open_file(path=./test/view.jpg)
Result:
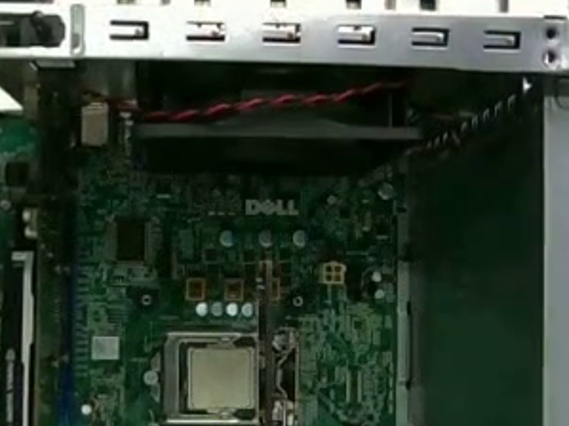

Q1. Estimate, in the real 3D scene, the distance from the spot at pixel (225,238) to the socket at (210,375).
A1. 2.6 in

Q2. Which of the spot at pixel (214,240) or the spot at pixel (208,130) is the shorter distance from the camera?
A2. That's the spot at pixel (208,130).

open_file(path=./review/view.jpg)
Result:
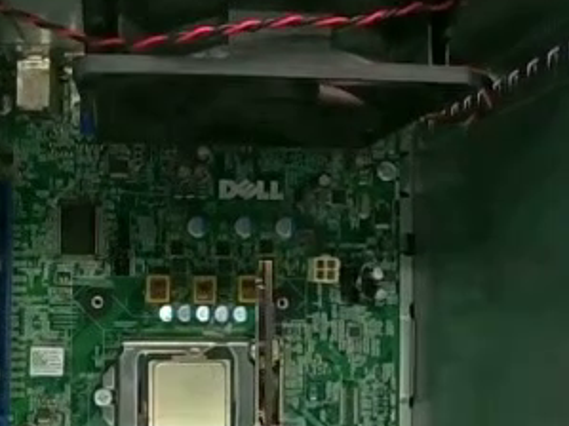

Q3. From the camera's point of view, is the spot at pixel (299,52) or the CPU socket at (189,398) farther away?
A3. The CPU socket at (189,398) is the more distant one.

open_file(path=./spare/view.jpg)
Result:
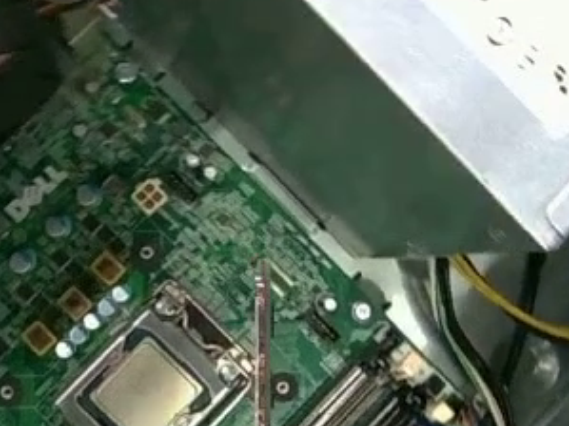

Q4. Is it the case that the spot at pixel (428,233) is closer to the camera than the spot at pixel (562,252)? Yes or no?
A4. Yes

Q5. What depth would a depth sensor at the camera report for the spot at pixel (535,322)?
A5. Maybe 10.8 in.

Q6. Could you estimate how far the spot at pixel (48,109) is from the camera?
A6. I'd say 11.3 in.

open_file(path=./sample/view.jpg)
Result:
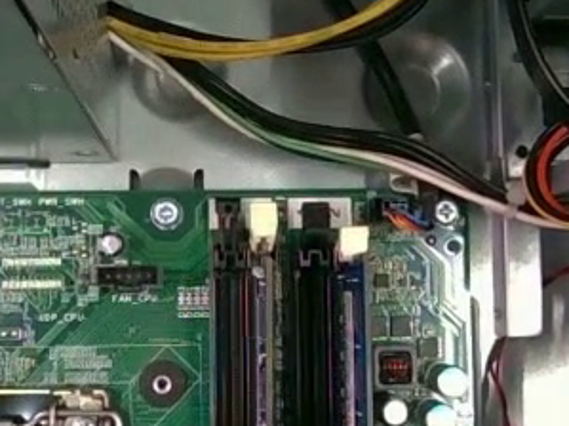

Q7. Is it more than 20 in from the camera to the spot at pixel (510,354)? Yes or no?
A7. No

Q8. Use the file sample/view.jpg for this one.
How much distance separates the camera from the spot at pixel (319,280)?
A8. 7.3 in from the camera.

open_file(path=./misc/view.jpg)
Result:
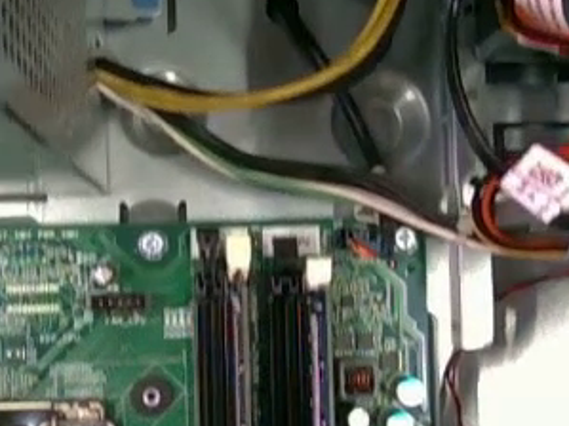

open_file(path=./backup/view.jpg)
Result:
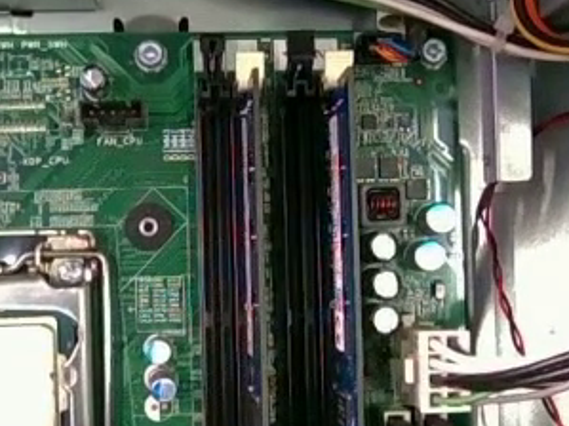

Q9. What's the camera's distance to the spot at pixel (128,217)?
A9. 7.4 in or so.

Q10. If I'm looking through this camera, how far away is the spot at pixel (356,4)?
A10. 8.0 in or so.

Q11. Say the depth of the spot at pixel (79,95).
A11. About 7.5 in.

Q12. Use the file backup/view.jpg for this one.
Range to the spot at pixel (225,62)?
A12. The depth is 7.6 in.

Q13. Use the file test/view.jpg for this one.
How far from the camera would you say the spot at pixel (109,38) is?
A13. Looks like 8.5 in.

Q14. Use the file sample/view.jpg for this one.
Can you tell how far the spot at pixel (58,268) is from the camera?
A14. I'd say 7.4 in.

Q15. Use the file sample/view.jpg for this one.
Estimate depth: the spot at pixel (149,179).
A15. I'd estimate 8.0 in.

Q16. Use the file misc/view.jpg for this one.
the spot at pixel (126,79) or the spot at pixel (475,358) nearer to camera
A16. The spot at pixel (126,79), I think.

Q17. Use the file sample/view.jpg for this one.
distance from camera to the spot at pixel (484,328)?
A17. It's roughly 8.3 in from the lens.

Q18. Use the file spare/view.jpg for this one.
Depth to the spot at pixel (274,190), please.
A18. Estimated at 12.1 in.

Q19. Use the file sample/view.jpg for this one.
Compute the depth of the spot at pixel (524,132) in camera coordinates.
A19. It's 8.4 in away.

